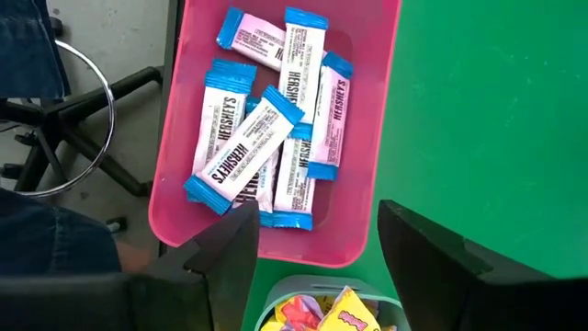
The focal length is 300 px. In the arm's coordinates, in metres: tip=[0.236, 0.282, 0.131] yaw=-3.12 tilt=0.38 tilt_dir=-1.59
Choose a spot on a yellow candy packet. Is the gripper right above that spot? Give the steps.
Yellow candy packet: at (350, 317)
Going straight down, the gripper lands at: (305, 191)
Error right in the image ≈ 0.024 m
Error up in the image ≈ -0.073 m
Image right, in the arm's axes = (cos(yaw), sin(yaw)) = (cos(-3.12), sin(-3.12)) = (-1.000, -0.022)
Image up, in the arm's axes = (-sin(yaw), cos(yaw)) = (0.022, -1.000)
Move = error right × image right + error up × image up = 0.024 × (-1.000, -0.022) + (-0.073) × (0.022, -1.000) = (-0.026, 0.072) m
Target = tip + move = (0.236, 0.282) + (-0.026, 0.072) = (0.210, 0.354) m
Distance to move = √((-0.026)² + 0.072²) = 0.077 m
Lined up (within 0.02 m)? 0.077 ≥ 0.02, so no
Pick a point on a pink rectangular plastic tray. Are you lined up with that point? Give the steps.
Pink rectangular plastic tray: at (327, 247)
Going straight down, the gripper lands at: (305, 191)
Error right in the image ≈ 0.013 m
Error up in the image ≈ -0.036 m
Image right, in the arm's axes = (cos(yaw), sin(yaw)) = (cos(-3.12), sin(-3.12)) = (-1.000, -0.022)
Image up, in the arm's axes = (-sin(yaw), cos(yaw)) = (0.022, -1.000)
Move = error right × image right + error up × image up = 0.013 × (-1.000, -0.022) + (-0.036) × (0.022, -1.000) = (-0.014, 0.036) m
Target = tip + move = (0.236, 0.282) + (-0.014, 0.036) = (0.222, 0.318) m
Distance to move = √((-0.014)² + 0.036²) = 0.039 m
Lined up (within 0.02 m)? 0.039 ≥ 0.02, so no
